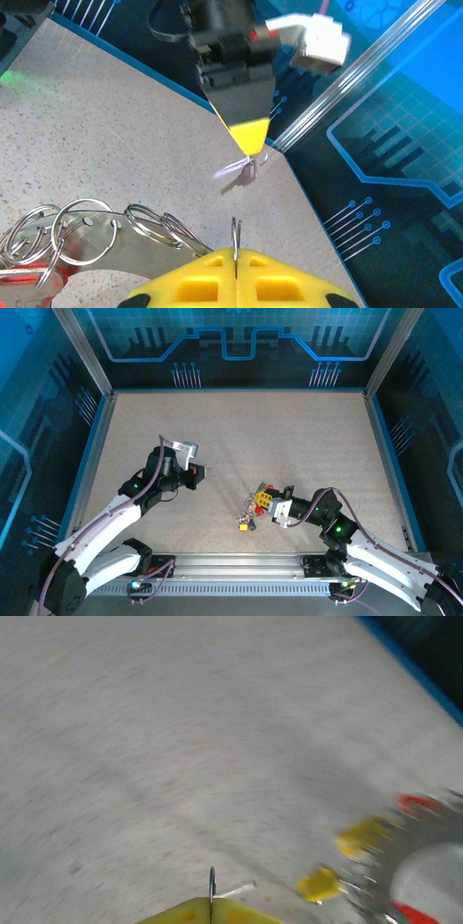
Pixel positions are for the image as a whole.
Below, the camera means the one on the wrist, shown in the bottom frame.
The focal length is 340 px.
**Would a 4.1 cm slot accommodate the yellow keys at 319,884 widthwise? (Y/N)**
Y.

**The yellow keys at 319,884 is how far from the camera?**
Its depth is about 11.1 in.

